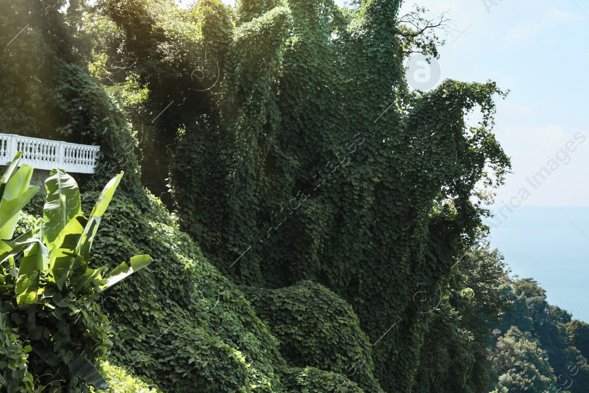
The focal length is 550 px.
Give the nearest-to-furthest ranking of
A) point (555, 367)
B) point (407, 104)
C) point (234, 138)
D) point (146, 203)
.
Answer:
point (146, 203) < point (234, 138) < point (407, 104) < point (555, 367)

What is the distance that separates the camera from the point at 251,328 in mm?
9788

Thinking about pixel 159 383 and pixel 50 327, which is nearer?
pixel 50 327

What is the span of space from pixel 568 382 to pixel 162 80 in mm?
38881

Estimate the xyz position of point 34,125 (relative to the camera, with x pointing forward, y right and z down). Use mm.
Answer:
(10735, -4970, -1357)

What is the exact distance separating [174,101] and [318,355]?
721 cm

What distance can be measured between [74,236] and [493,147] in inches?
507

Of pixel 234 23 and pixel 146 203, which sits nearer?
pixel 146 203

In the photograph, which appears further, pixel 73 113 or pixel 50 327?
pixel 73 113

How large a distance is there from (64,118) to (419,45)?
37.6 feet

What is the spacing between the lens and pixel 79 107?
1031 cm

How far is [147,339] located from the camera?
7.15 m

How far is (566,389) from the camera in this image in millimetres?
39518

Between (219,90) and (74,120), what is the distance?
3.55m

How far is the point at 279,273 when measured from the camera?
13.4 meters

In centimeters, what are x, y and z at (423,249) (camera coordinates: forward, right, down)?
(1465, 344, 140)

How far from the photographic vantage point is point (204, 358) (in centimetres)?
714

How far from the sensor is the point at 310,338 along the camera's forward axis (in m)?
10.6

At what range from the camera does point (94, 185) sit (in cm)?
956

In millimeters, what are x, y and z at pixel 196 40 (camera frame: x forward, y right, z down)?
(12934, -2287, -3642)

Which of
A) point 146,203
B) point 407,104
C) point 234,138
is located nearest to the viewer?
point 146,203

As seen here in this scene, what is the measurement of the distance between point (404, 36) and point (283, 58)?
5771mm

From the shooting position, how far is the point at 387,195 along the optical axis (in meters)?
14.0
